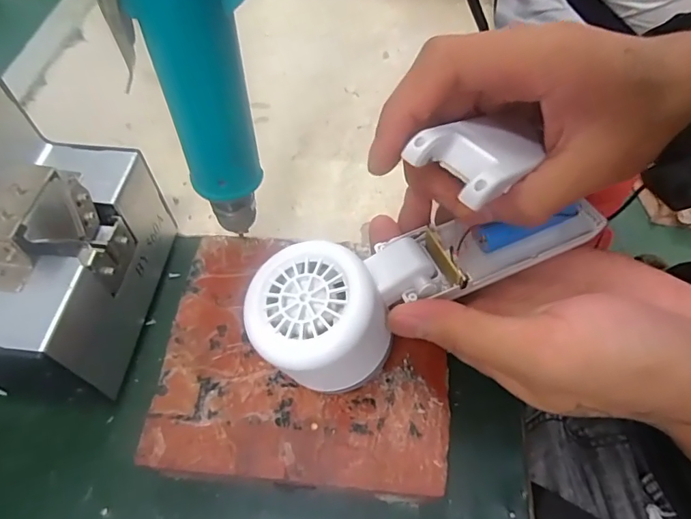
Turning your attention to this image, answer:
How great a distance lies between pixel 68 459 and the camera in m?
0.258

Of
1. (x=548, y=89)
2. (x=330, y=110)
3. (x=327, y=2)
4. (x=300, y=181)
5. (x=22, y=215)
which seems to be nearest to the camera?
(x=548, y=89)

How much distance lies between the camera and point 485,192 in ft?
0.583

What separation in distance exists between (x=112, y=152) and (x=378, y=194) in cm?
17.5

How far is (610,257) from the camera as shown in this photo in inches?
8.87

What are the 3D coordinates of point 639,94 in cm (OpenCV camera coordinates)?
(11.8, -6.6, 19.2)

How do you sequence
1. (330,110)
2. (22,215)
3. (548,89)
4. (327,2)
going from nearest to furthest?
(548,89)
(22,215)
(330,110)
(327,2)

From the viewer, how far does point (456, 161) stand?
0.659 feet

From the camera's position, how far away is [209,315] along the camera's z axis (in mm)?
258

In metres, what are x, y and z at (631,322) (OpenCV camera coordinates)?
(0.102, 0.022, 0.170)

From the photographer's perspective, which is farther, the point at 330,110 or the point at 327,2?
the point at 327,2

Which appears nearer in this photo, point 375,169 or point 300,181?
point 375,169

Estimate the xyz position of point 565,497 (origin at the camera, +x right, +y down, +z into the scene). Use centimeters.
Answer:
(16.5, 17.8, 35.8)

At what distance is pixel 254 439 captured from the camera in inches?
8.83

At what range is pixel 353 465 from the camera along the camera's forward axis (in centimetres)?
21.7

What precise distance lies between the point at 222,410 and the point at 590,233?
0.648 feet

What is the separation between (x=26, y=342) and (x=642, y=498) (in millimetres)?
385

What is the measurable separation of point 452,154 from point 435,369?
106mm

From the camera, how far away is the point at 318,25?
467 mm

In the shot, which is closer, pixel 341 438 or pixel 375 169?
pixel 375 169

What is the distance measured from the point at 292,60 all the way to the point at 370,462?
1.186ft

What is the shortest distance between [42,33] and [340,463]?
0.500 meters

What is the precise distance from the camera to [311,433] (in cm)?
22.5
